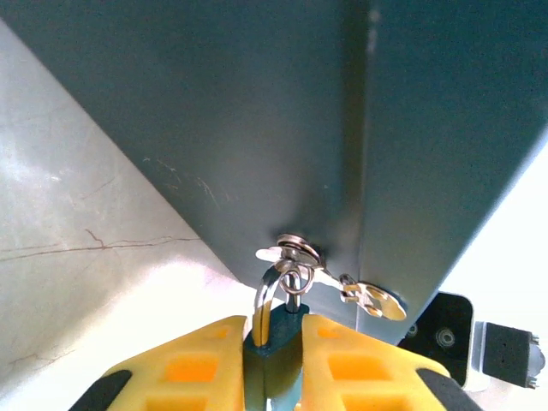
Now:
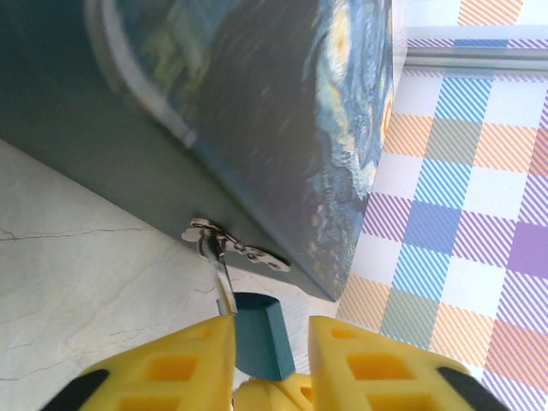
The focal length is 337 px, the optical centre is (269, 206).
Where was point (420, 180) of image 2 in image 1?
hidden
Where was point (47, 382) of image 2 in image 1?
out of view
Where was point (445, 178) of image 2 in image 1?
hidden
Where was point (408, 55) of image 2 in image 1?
hidden
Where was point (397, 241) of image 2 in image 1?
hidden
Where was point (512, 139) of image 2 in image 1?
hidden
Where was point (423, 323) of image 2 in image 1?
hidden
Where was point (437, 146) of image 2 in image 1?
hidden
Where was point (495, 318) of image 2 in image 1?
hidden
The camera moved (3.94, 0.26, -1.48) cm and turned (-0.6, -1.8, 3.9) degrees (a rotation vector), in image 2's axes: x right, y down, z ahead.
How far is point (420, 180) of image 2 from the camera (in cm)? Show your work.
In image 1: hidden, so can't triangulate
Depth ≈ 67.1 cm
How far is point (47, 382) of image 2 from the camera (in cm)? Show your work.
In image 1: out of view, so can't triangulate
Depth ≈ 12.4 cm
